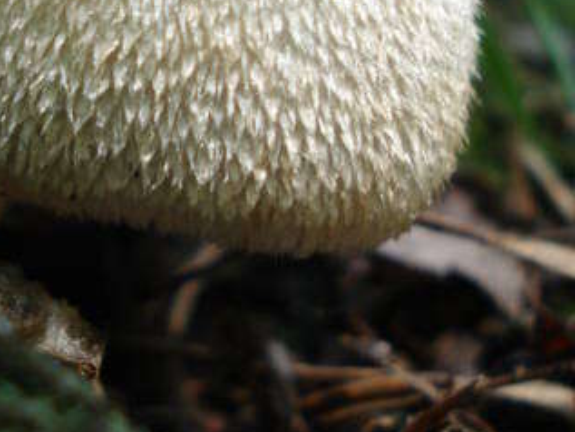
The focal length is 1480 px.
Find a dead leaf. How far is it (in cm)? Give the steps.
Pixel: (465, 265)
Edges: (385, 242), (528, 291)
Span in the image = √((528 − 385)² + (291 − 242)²) = 151 px
Physical span ≈ 2.2 cm
Distance = focal length × physical span / span in the image = 1480 × 2.2 / 151 = 21.6 cm
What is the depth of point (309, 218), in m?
0.16
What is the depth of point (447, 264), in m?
0.22
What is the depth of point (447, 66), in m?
0.17
